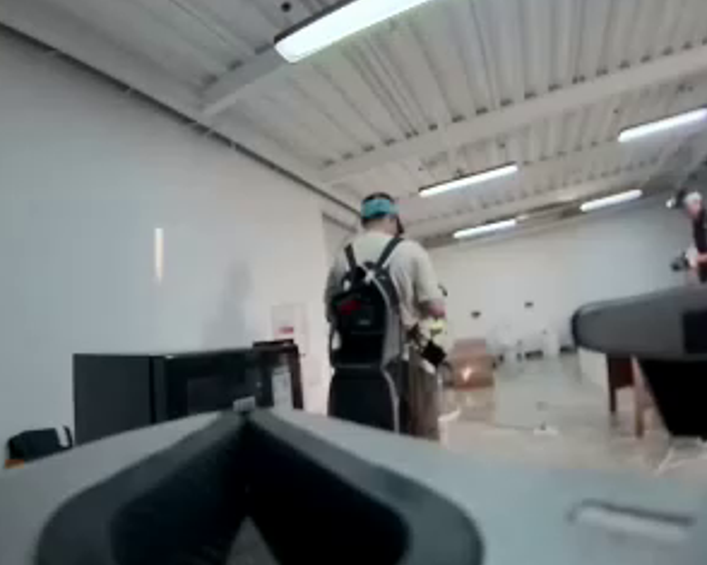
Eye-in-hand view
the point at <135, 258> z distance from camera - 6 feet
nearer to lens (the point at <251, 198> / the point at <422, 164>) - the point at <251, 198>
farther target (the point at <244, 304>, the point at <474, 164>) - the point at <474, 164>
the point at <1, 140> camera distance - 4 feet
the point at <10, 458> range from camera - 3 feet
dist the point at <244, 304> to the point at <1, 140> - 6 feet
